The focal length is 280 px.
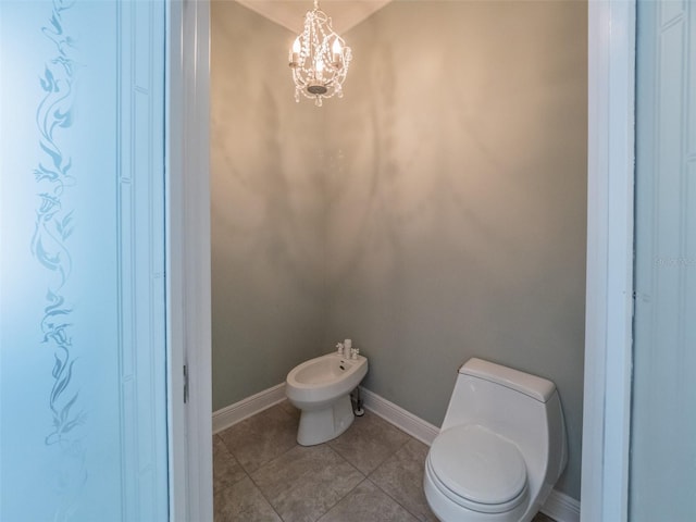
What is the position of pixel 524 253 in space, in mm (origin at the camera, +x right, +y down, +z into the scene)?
(905, -36, 1438)

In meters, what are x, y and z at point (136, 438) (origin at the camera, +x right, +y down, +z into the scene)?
(-0.40, 0.34, 0.54)

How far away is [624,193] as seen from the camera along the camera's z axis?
1.79ft

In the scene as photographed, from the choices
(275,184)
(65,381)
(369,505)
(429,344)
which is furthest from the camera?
(275,184)

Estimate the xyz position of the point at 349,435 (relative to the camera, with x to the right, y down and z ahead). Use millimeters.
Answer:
(11, 1196, 1925)

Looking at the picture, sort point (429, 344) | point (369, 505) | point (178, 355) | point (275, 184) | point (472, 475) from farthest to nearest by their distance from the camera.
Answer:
1. point (275, 184)
2. point (429, 344)
3. point (369, 505)
4. point (472, 475)
5. point (178, 355)

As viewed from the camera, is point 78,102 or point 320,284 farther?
point 320,284

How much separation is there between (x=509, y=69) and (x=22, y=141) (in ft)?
6.03

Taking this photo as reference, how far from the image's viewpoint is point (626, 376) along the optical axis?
0.55 metres

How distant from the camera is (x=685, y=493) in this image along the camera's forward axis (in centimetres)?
46

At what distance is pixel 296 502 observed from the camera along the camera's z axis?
1445 millimetres

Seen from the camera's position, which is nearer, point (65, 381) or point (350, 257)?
point (65, 381)

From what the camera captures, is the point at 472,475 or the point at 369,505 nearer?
the point at 472,475

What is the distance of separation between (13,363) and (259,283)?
1768 millimetres

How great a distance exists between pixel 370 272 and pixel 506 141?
1.18 metres

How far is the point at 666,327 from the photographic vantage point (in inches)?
19.4

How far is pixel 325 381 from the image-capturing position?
204cm

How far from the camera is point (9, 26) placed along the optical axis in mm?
390

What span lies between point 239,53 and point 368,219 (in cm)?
145

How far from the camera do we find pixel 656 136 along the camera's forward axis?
0.50 meters

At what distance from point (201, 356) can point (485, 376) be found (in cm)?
138

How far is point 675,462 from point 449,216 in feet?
4.47

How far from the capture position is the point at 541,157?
1359mm
